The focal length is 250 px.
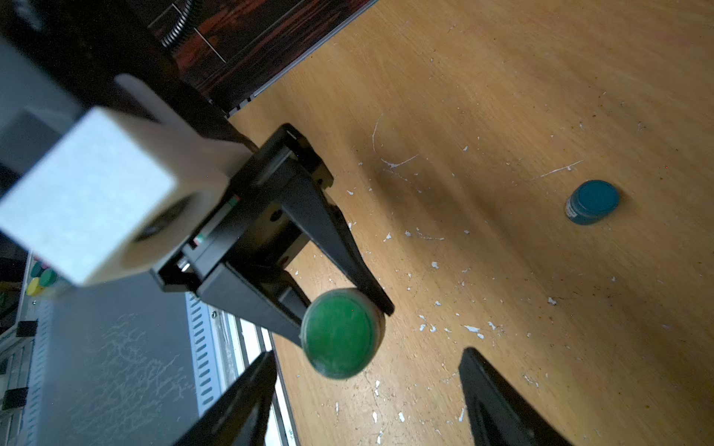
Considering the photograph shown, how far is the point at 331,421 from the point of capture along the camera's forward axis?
11.22 inches

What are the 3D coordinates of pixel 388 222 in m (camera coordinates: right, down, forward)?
(0.037, 0.002, 0.336)

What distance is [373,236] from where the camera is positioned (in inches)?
13.28

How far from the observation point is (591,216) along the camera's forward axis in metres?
0.237

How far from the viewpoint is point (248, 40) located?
1.700 ft

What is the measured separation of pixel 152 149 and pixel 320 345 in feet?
0.262

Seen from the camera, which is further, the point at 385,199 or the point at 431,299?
the point at 385,199

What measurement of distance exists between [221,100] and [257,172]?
575 mm

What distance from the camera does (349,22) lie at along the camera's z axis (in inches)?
20.08

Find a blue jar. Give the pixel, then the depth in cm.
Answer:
[593, 202], 23.4 cm

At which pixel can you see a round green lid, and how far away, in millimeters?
(340, 334), 98 millimeters

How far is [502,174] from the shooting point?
30.4cm

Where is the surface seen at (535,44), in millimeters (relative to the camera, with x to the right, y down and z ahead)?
(240, -227, 344)

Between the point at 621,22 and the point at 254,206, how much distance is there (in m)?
0.480

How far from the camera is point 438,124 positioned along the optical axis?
35.7 cm

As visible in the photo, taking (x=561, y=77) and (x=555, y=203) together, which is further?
(x=561, y=77)

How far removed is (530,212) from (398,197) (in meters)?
0.152

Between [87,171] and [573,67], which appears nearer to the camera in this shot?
[87,171]

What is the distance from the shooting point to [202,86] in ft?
1.782
